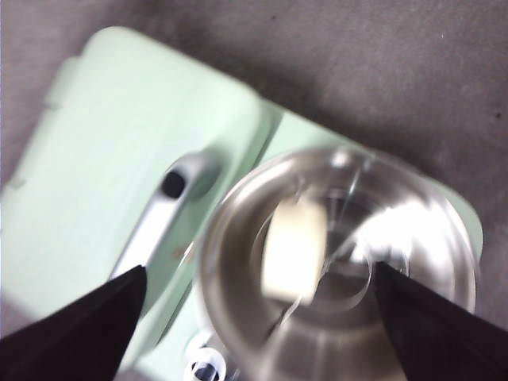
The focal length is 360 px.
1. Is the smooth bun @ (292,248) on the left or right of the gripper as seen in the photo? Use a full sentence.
To center on the smooth bun @ (292,248), the arm must translate right.
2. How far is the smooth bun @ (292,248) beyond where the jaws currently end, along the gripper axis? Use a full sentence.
The axial distance from the jaws to the smooth bun @ (292,248) is 8.0 centimeters.
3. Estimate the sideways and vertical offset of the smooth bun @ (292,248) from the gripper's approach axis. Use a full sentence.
The sideways and vertical offset from the gripper's axis to the smooth bun @ (292,248) is 1.8 centimeters to the right and 3.7 centimeters down.
